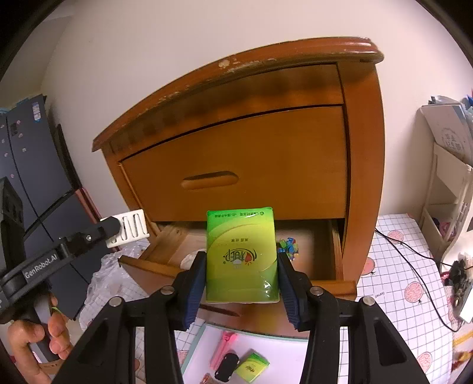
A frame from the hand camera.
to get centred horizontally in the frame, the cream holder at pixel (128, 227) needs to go right.
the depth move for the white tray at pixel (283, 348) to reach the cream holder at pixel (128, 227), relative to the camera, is closer
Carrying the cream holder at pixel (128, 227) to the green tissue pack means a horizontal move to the right in the frame.
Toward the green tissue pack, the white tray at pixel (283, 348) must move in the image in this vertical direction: up.
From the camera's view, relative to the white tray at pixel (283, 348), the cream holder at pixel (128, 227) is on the left.
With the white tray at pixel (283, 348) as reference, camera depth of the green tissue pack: closer.
